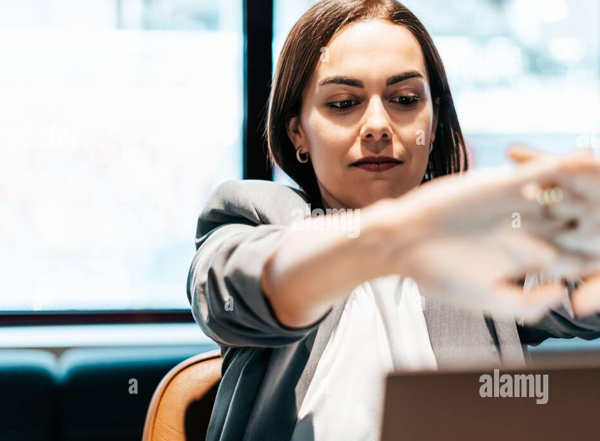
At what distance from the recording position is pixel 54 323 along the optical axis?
2128 mm

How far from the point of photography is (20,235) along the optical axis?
209 cm

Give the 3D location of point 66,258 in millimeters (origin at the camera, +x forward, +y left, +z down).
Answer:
(2115, 684, 113)

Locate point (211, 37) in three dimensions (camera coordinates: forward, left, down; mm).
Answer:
(2145, 260, -538)

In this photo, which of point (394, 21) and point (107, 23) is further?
point (107, 23)

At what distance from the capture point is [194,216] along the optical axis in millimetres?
2168

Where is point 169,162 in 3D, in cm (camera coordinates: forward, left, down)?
(213, 38, -17)

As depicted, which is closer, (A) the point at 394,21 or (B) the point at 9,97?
(A) the point at 394,21

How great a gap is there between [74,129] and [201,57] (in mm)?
422

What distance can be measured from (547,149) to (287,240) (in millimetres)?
1830

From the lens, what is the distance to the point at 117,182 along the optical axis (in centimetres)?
211

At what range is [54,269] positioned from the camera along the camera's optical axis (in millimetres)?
2119

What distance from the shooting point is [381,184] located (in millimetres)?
867

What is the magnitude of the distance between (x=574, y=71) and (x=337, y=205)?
158cm

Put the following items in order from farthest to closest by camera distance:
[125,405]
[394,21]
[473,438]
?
[125,405], [394,21], [473,438]

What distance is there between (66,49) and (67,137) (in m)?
0.25

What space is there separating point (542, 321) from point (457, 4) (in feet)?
5.00

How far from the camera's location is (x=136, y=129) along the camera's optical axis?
2112 millimetres

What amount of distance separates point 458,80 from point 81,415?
56.7 inches

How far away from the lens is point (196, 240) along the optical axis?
920 millimetres

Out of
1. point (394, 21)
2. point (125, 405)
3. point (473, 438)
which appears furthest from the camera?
point (125, 405)

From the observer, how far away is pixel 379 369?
0.84 metres

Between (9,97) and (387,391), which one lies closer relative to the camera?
(387,391)
